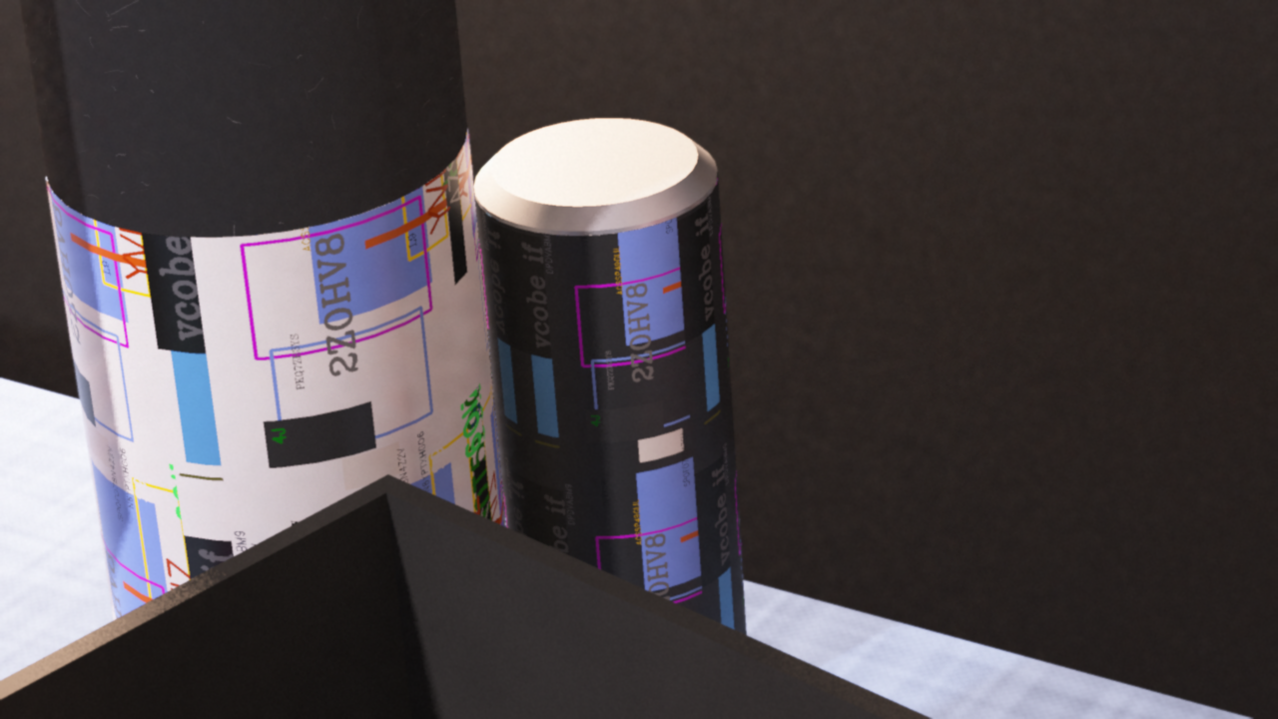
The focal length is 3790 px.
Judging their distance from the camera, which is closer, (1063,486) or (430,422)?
(430,422)

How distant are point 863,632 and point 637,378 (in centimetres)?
11.3

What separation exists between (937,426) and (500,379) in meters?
0.289

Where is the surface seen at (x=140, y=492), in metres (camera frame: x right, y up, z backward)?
(-0.104, -0.028, -0.790)

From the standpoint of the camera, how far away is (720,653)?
2.203ft

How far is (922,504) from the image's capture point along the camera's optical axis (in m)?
1.114

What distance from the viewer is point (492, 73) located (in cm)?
113.3

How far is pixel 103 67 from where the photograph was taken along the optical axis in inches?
29.17

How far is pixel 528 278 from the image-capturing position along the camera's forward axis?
0.810m

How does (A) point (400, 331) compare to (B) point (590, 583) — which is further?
(A) point (400, 331)

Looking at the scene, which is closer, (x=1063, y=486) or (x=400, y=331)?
(x=400, y=331)

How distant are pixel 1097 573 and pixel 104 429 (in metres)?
0.387

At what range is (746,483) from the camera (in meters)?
1.148

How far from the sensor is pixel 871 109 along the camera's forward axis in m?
1.062

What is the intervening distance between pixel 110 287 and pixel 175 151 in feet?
0.128

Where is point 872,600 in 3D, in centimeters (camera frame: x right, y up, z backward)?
(7.0, -7.3, -114.1)

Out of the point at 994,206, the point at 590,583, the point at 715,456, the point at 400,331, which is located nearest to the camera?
the point at 590,583

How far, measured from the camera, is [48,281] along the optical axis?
128.4cm

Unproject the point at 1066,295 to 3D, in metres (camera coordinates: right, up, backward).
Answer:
(0.119, 0.018, -1.052)

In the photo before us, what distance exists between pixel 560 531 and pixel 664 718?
15.1cm

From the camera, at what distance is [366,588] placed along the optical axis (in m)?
0.730

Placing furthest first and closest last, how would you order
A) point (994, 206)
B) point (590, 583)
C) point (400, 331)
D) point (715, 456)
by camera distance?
point (994, 206), point (715, 456), point (400, 331), point (590, 583)

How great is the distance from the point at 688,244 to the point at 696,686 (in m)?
0.155
